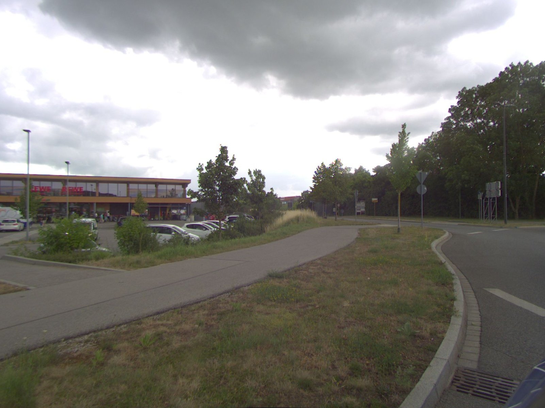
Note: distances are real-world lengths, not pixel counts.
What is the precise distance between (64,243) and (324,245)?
30.7 ft

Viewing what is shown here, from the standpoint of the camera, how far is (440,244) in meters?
12.1

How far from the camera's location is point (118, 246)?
12.0 meters

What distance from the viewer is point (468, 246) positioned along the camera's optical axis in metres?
11.2

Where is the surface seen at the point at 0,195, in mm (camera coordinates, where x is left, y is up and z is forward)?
(41576, 1207, 51811)

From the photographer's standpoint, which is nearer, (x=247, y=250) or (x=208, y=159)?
(x=247, y=250)

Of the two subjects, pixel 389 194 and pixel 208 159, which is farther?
pixel 389 194

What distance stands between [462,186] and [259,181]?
1006 inches

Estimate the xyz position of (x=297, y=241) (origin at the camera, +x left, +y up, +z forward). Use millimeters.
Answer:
(-951, -1387, 12960)

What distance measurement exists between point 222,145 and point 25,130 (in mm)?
16941

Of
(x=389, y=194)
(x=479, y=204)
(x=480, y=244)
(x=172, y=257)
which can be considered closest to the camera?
(x=172, y=257)

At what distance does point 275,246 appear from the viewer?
11.5m

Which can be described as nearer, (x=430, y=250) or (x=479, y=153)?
(x=430, y=250)

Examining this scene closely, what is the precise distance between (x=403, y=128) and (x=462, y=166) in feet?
78.9

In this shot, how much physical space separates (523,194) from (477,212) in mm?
6149

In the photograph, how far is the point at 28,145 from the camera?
85.8ft

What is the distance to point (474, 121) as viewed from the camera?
1517 inches

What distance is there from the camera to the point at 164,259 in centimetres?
883

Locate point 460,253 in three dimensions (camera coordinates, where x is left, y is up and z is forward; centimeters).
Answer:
(-547, -139, 985)

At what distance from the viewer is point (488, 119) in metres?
38.9

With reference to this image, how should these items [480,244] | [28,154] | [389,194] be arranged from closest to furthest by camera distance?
[480,244] < [28,154] < [389,194]

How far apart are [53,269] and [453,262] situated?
9.90m

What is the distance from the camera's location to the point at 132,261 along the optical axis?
8.38 metres
